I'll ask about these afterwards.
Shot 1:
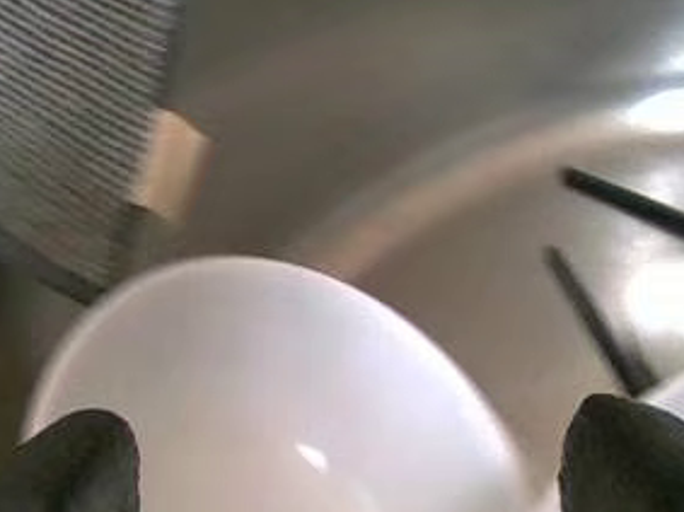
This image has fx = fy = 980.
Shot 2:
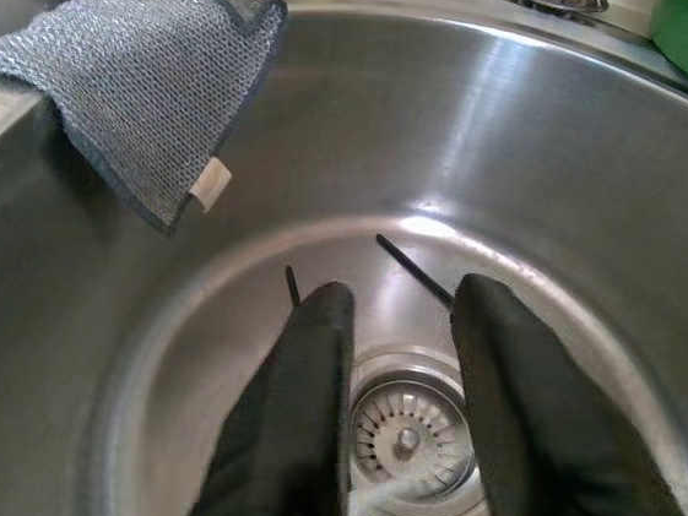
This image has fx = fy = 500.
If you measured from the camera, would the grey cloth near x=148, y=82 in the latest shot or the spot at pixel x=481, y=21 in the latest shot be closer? The grey cloth near x=148, y=82 in the latest shot
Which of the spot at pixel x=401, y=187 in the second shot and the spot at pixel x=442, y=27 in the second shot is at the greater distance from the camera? The spot at pixel x=401, y=187 in the second shot
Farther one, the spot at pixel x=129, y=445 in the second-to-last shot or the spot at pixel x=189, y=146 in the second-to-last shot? The spot at pixel x=189, y=146 in the second-to-last shot
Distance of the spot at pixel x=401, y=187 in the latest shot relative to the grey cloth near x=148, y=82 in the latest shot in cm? 20.2cm
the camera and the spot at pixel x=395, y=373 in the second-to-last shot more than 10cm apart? Yep
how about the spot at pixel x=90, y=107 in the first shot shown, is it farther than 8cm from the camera Yep
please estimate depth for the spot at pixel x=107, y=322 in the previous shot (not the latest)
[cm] 20.4cm
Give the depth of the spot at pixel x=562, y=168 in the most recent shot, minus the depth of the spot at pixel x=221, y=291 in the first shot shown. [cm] 10.4cm
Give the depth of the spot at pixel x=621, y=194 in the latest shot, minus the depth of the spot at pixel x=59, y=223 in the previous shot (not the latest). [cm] 11.6cm
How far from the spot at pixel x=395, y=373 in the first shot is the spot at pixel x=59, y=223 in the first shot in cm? 8.6cm
